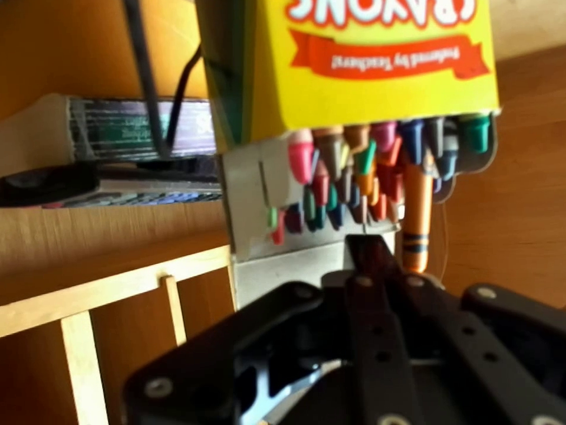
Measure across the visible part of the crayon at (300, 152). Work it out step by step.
Actual span ≈ 1.3 cm
Edges: (300, 130), (300, 183)
Apparent span = 183 − 130 = 53 px
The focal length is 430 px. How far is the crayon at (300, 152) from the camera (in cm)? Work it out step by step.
Depth = focal length × actual span ÷ apparent span = 430 × 1.3 ÷ 53 = 10.5 cm
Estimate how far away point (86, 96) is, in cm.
15.8
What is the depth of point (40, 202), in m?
0.157
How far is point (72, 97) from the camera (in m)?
0.154
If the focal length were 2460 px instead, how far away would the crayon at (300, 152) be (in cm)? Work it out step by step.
Depth = focal length × actual span ÷ apparent span = 2460 × 1.3 ÷ 53 = 60.3 cm
